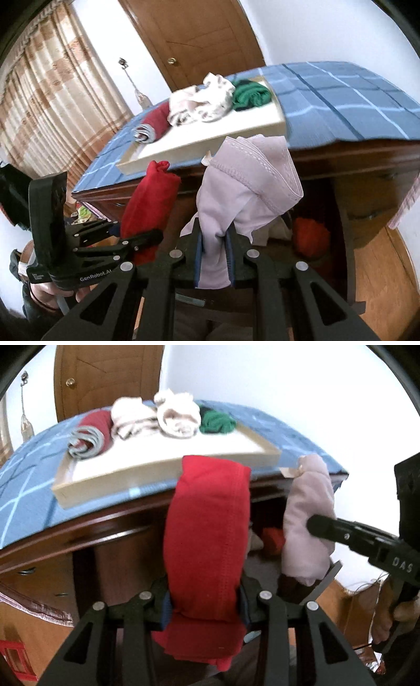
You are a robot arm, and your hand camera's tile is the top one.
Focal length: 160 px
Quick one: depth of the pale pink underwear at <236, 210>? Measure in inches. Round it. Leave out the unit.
4

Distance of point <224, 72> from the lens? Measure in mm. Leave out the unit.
1170

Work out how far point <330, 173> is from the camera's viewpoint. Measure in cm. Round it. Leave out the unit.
16

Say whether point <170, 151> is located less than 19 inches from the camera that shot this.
Yes

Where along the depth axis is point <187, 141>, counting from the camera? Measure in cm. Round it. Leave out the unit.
28

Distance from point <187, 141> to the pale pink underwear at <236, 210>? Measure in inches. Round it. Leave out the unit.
8

